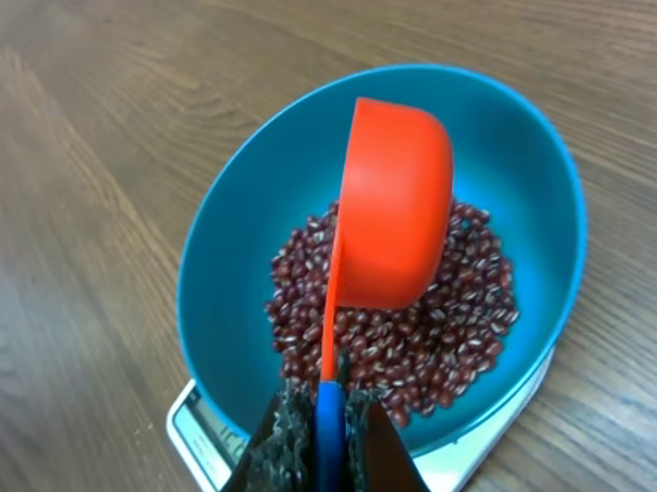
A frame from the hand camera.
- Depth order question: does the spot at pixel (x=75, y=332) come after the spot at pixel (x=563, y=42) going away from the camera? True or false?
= true
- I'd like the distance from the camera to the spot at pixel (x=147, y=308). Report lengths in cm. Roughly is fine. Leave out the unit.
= 37
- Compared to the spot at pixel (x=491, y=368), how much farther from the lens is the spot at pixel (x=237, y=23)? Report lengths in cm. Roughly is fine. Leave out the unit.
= 29
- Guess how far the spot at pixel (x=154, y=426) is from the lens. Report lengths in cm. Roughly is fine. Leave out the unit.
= 32
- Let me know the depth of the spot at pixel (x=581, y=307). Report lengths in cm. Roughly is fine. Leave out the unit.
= 24
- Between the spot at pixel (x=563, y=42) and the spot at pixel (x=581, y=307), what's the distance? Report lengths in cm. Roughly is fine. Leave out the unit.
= 18
